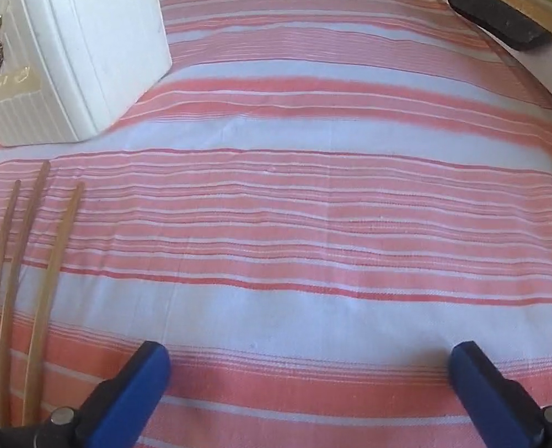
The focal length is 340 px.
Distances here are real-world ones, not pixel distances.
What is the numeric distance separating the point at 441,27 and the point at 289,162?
0.321 meters

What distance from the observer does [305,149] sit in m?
0.174

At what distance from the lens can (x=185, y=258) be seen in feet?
0.448

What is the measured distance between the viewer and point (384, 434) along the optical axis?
0.285 ft

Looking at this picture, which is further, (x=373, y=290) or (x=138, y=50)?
(x=138, y=50)

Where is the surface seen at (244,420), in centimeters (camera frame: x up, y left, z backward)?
(-6.1, 1.1, -9.4)

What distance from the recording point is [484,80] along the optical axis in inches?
9.08

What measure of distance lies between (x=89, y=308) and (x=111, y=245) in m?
0.032

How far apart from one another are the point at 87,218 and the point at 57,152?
8.7cm

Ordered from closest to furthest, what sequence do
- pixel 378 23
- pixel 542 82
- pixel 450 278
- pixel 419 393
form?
pixel 419 393
pixel 450 278
pixel 542 82
pixel 378 23

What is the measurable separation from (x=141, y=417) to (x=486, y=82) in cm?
31.6

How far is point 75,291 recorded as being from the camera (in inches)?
5.16

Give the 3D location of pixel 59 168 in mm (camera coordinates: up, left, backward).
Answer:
(38, 144, -190)

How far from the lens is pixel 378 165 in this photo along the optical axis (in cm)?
16.3

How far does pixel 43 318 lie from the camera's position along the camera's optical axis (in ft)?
0.401

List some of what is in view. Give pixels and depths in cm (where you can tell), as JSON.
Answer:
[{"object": "chopsticks", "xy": [10, 281]}, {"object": "holder", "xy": [76, 45], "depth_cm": 16.2}]

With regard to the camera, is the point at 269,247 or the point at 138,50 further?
the point at 138,50

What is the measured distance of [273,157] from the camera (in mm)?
172
